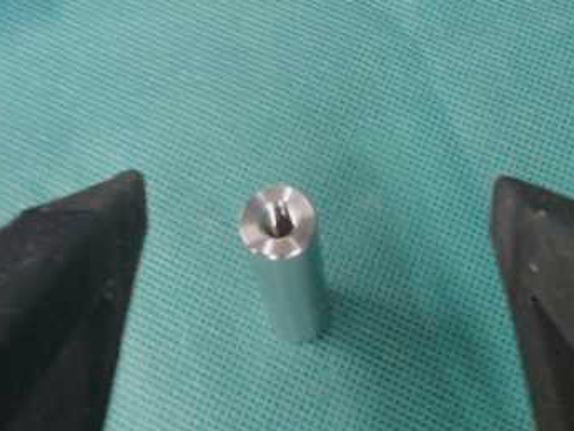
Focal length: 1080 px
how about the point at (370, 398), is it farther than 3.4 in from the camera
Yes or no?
Yes.
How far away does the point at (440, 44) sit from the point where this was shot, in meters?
Maybe 0.226 m.
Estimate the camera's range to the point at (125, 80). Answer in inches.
9.0 in or so.
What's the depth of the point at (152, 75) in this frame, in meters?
0.228 m or so.
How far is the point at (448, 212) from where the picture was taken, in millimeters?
It's roughly 212 mm from the lens.
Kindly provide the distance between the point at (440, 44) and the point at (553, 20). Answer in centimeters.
2.5 cm
